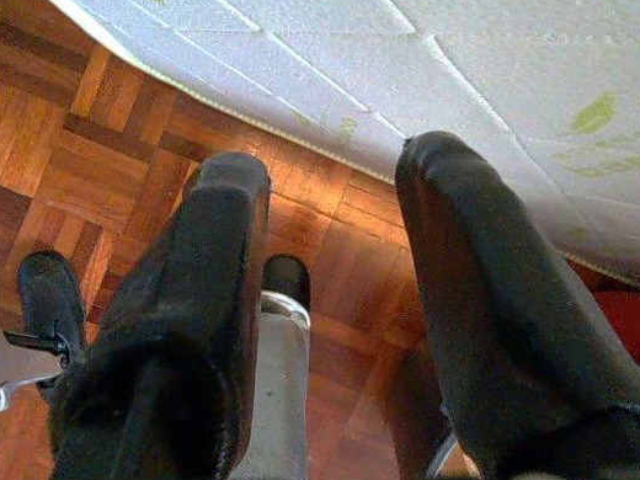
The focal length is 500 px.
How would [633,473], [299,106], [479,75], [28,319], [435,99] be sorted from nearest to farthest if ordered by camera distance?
[633,473]
[479,75]
[435,99]
[299,106]
[28,319]

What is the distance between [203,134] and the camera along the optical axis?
674 mm

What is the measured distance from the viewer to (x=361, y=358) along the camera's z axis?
709 millimetres

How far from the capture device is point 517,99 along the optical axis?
0.23 meters

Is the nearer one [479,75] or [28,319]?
[479,75]

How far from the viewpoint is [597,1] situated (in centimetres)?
13.6

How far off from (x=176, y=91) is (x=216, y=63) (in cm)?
28.4

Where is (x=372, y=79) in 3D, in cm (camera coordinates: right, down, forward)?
(3.0, -9.2, 28.2)

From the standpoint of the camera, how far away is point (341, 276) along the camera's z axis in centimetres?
69.6

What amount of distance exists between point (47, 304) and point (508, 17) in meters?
0.66

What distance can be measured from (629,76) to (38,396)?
0.78 metres

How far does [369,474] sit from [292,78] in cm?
59.0

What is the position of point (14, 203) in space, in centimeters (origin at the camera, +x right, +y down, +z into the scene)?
(-41.2, -4.9, 67.7)

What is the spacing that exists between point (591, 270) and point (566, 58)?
1.827 feet

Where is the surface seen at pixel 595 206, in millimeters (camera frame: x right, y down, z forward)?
(205, -25, 364)

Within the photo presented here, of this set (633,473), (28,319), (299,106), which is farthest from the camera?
(28,319)

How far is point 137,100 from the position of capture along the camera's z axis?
0.67m

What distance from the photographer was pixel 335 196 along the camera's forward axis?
68.4 centimetres

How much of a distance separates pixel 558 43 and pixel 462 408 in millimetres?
141

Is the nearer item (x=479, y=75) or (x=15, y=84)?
(x=479, y=75)

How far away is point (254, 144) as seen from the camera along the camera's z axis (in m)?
0.68

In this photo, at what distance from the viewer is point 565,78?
7.35 inches
